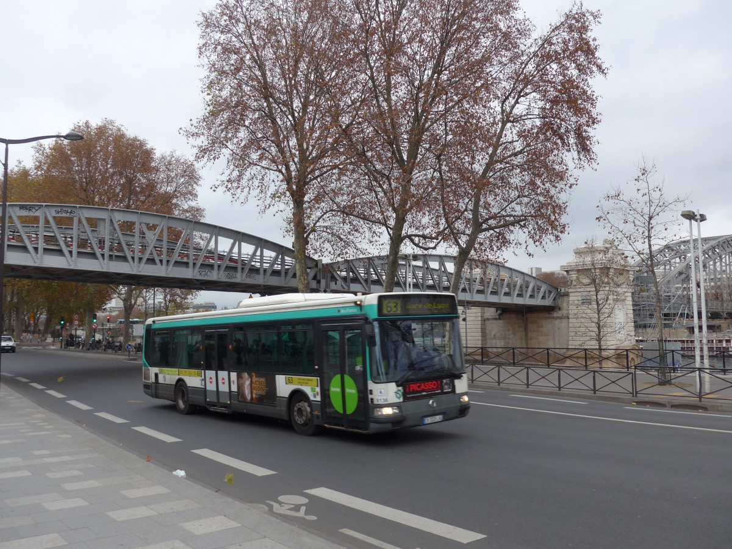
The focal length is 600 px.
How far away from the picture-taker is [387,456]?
9383 mm

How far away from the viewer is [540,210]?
25672 millimetres

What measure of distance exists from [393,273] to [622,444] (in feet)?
61.5

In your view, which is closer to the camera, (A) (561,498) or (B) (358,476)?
(A) (561,498)

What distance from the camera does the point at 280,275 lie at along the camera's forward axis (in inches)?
1618

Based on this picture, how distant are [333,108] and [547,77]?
9.47m

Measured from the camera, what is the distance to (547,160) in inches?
998

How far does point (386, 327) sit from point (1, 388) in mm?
18164

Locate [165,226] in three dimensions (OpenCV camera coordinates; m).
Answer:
(-10.79, -2.60, 32.06)

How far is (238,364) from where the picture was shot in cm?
1320

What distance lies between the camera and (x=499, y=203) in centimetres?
2683

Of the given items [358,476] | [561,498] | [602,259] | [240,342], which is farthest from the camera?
[602,259]

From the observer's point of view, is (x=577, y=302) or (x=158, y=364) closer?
(x=158, y=364)

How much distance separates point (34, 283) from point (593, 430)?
57366 mm

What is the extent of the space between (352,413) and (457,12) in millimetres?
21043

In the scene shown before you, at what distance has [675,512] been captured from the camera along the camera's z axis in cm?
616

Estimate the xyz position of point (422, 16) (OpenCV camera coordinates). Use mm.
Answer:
(2386, -10900, 25266)

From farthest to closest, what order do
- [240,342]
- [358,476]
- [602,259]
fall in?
[602,259] > [240,342] > [358,476]

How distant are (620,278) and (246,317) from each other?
114ft

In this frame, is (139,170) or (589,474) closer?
(589,474)

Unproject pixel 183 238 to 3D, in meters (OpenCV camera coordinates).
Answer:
(-9.70, -1.90, 31.83)

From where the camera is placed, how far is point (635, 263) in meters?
40.4

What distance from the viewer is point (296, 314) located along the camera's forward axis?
11.7 metres
